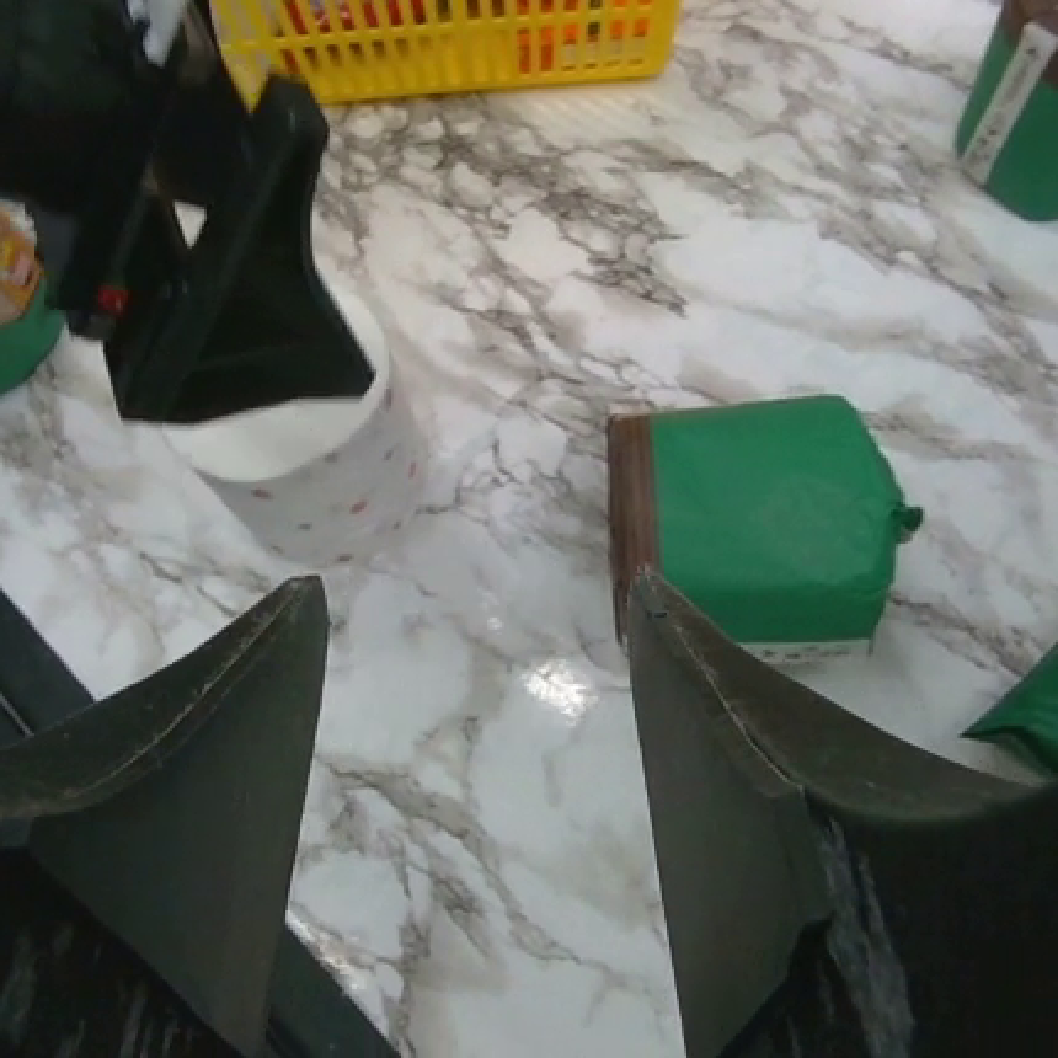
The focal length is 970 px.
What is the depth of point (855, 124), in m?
0.61
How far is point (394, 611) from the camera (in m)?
0.50
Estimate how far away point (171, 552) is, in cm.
53.0
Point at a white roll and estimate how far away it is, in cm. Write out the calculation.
Location: (311, 456)
Edge pixels: (239, 516), (398, 380)
Span in the image = sqrt((398 - 239)^2 + (516 - 380)^2) = 209 px
Physical span ≈ 9.8 cm
Depth = focal length * physical span / span in the image = 970 * 9.8 / 209 = 45.5 cm
